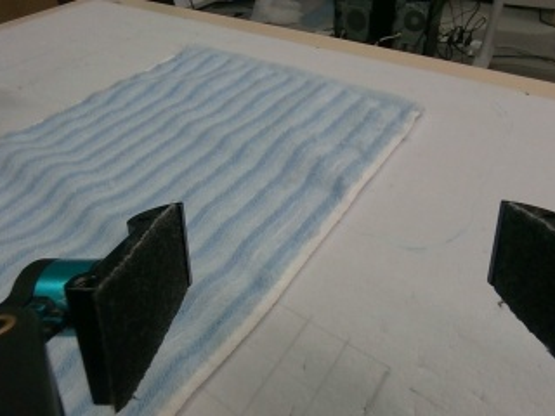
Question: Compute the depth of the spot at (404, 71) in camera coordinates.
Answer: 331 mm

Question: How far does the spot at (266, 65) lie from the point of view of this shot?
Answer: 361 mm

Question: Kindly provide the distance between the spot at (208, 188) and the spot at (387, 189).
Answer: 110 mm

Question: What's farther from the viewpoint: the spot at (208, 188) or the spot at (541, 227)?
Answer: The spot at (208, 188)

